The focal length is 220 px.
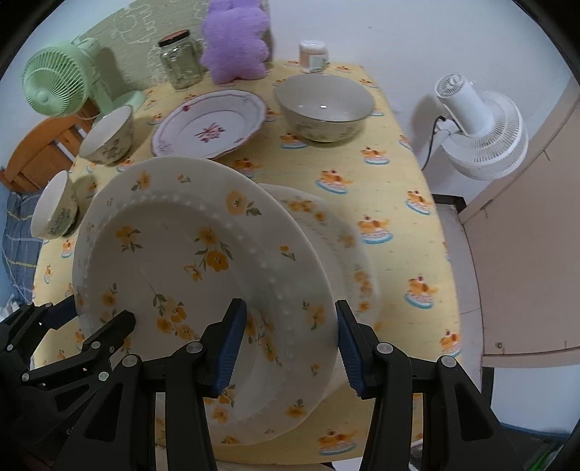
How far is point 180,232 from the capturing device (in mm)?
124

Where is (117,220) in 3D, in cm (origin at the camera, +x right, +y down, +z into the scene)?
(-11.0, -1.8, 11.2)

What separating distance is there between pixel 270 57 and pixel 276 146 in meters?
0.334

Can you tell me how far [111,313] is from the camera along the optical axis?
0.132 meters

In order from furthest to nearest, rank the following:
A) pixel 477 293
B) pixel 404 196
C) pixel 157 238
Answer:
1. pixel 477 293
2. pixel 404 196
3. pixel 157 238

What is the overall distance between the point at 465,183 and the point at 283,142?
1.107 metres

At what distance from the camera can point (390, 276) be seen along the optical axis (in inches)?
8.54

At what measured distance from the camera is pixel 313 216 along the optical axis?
0.700 ft

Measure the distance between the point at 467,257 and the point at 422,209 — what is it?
3.602ft

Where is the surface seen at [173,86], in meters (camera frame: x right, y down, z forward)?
(-0.264, -0.371, 0.360)

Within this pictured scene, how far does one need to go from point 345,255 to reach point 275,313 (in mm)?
111

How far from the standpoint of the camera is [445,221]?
1028 millimetres

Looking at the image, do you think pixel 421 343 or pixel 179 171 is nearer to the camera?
pixel 179 171

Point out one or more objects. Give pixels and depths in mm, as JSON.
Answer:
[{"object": "scalloped plate", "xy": [336, 232], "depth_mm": 206}]

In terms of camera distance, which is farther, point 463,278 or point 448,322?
point 463,278

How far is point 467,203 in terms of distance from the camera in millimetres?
998

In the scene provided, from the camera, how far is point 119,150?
261 mm

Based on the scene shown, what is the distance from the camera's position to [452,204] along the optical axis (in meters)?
1.065
